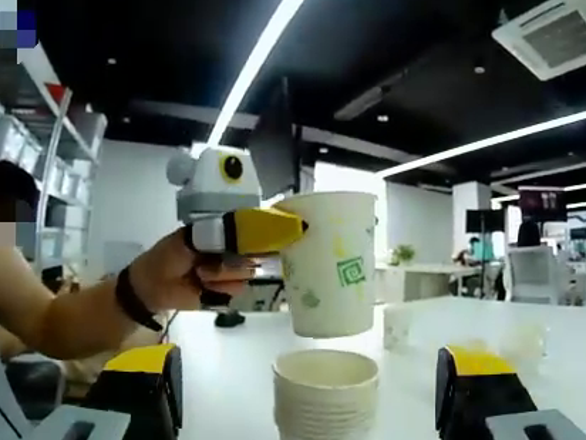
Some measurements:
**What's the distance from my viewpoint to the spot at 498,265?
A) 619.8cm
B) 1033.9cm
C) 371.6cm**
C

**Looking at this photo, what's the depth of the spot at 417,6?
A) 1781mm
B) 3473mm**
A

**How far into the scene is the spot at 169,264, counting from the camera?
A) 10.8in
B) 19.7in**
A

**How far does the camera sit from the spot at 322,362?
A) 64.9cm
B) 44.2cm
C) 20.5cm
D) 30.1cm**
C

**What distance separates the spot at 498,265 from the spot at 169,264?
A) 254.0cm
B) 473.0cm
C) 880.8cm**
B

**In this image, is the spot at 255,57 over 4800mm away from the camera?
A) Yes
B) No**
B

